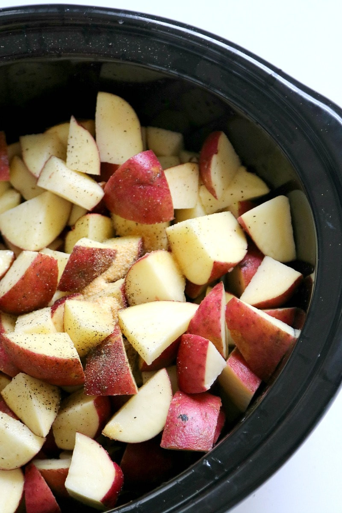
Compute the depth of the red potato @ (258,336) in camera coordinates. Roughly is fine. Write numbers in words. forty-two centimetres
Compute the depth of the spot at pixel (65,341) in camera coordinates. Roughly is fine. Write numbers in words. forty-three centimetres
Compute the depth of the spot at pixel (155,134) in camera coordinates. Roughly is fine. Write numbers in words. fifty centimetres
Compute the depth of the spot at pixel (10,311) in camera coordinates. Roughly is fine. Write numbers in words. forty-six centimetres
Compute the depth of the spot at pixel (169,37) in camera coordinates. Roughly is fine. Write numbers in words. forty-three centimetres
Roughly how far is the red potato @ (258,336) from the spot at pixel (155,134) in the actual scene? Roughly is fine. Write numbers in words. sixteen centimetres
how far is it the spot at pixel (169,37) to the spot at pixel (10,311)
Roughly is fine. Write numbers in words. twenty centimetres
